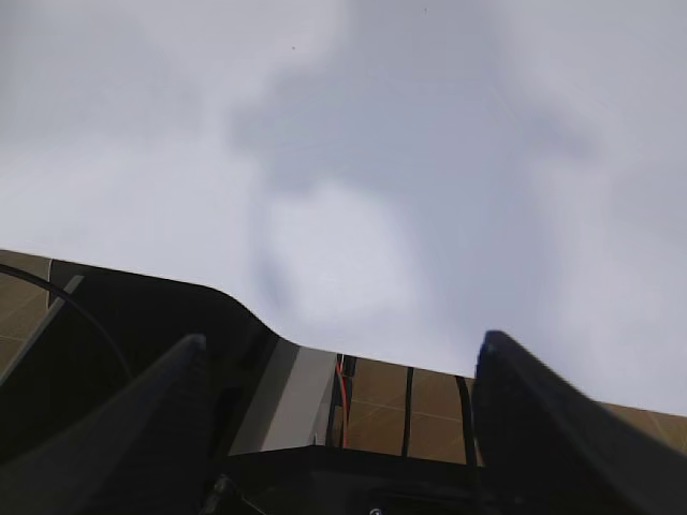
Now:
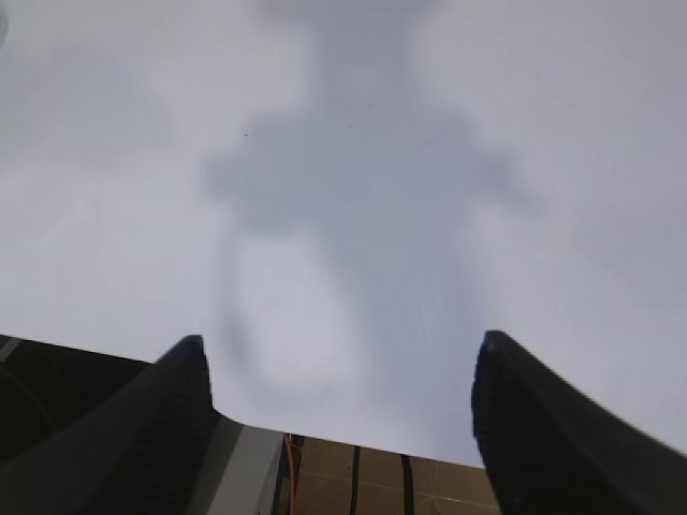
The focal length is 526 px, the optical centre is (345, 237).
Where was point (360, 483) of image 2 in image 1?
[410, 411]
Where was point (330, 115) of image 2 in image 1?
[376, 22]
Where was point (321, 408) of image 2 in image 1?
[373, 331]
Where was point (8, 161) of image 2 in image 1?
[51, 87]
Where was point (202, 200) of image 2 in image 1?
[245, 121]
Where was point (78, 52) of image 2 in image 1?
out of view
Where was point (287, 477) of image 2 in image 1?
[340, 405]
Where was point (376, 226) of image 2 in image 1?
[427, 144]
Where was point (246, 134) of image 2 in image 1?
[287, 48]
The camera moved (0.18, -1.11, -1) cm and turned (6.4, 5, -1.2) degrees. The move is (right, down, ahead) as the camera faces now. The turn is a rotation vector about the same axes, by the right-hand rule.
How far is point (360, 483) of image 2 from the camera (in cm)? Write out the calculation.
In image 1: (410, 411)
Lens distortion: small
Corrected for the turn = (410, 411) rotated by (-6.4, -5, 1.2) degrees = (361, 478)
Disparity in y = 478 - 483 = -5 px, too small to triangulate
Depth by eye ~ 115.2 cm
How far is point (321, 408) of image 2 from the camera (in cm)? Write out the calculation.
In image 1: (373, 331)
Lens distortion: small
Corrected for the turn = (373, 331) rotated by (-6.4, -5, 1.2) degrees = (325, 393)
Disparity in y = 393 - 408 = -15 px
Pixels from centre = 393 - 237 = 156 px
Depth = (focal length * move down - pixels from centre * move ahead) / disparity = (526 * (-1.11) - 156 * (-1)) / (-15) = (-583.86 - (-156)) / (-15) = -427.86 / (-15) = 28.5 cm
